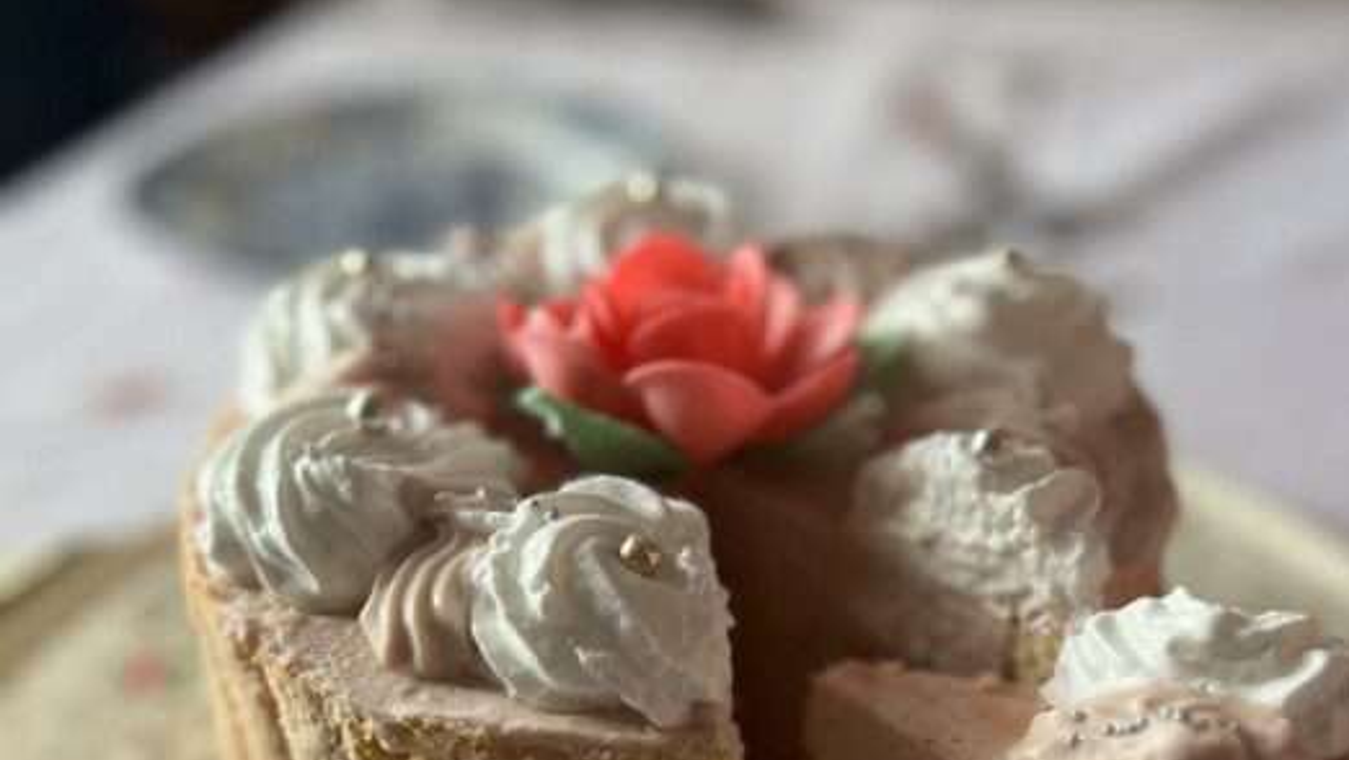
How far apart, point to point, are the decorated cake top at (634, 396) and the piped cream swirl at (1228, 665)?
around 4.5 inches
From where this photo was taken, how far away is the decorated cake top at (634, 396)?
around 18.5 inches
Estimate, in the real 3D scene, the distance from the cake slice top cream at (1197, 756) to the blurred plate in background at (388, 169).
around 15.4 inches
